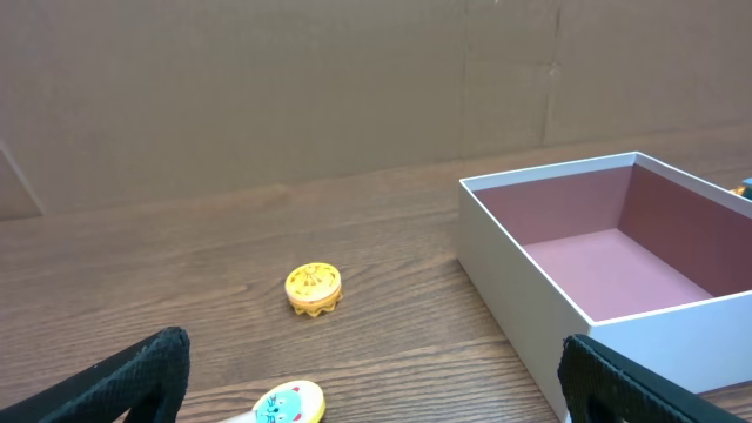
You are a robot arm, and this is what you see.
Input: left or right for the yellow round toy located at x=314, y=282
Output: left
Input: how much further forward from the jaw tips to the yellow round toy located at x=314, y=282
Round it.
Output: approximately 21 centimetres
